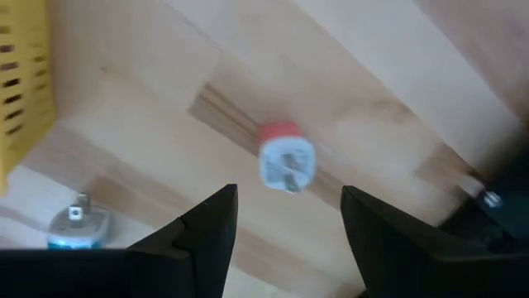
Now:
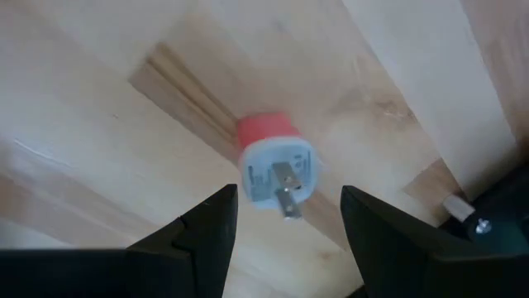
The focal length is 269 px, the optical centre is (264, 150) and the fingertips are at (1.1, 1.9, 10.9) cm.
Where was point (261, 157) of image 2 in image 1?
[272, 152]
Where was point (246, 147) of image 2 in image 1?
[262, 145]
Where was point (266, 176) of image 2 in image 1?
[277, 165]
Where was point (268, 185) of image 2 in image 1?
[278, 171]
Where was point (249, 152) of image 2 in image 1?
[264, 149]
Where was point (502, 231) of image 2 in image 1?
[517, 205]
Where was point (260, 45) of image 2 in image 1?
[276, 75]
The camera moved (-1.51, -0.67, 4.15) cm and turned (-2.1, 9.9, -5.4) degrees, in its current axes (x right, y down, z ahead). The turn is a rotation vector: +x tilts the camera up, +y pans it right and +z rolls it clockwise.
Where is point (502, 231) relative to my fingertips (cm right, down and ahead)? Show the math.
Same point in image 1: (517, 205)
Lens distortion: small
Without the rotation = (517, 205) rotated by (2.1, -9.9, 5.4) degrees = (435, 207)
Parallax in x = 435 - 502 = -67 px
Pixels from centre = 435 - 264 = 171 px
Depth = (focal length · move right - pixels from centre · move ahead) / parallax = (269 · (-1.51) - 171 · 4.15) / (-67) = (-406.19 - 709.65) / (-67) = -1115.84 / (-67) = 16.7 cm
Right of the camera ≈ 15.0 cm
Down from the camera ≈ 5.1 cm
Offset = (right, down, depth) - fingertips = (15.0, 5.1, 16.7) - (1.1, 1.9, 10.9) = (13.9, 3.2, 5.8) cm
Between the fingers? no
